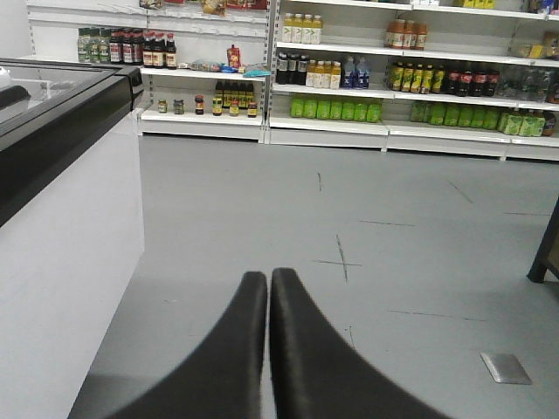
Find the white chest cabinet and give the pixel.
(x=61, y=245)
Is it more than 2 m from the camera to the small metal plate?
No.
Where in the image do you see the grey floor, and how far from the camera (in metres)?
(x=393, y=201), 2.43 m
